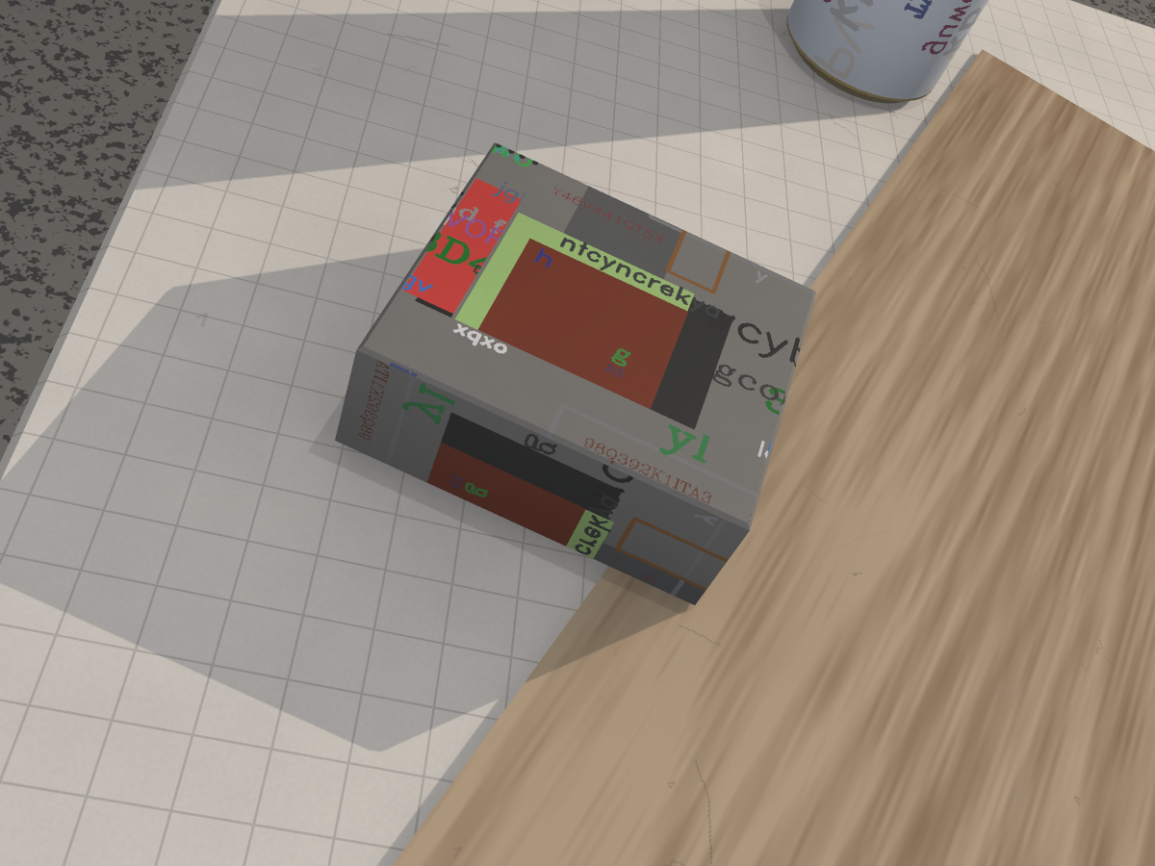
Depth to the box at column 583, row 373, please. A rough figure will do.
23 cm
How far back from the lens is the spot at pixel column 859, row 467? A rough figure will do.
28 cm
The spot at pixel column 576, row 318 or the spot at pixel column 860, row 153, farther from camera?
The spot at pixel column 860, row 153
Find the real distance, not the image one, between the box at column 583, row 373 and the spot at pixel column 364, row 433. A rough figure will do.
4 cm
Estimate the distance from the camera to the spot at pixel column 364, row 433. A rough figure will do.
23 cm
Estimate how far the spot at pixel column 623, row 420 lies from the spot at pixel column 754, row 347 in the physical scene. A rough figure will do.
4 cm
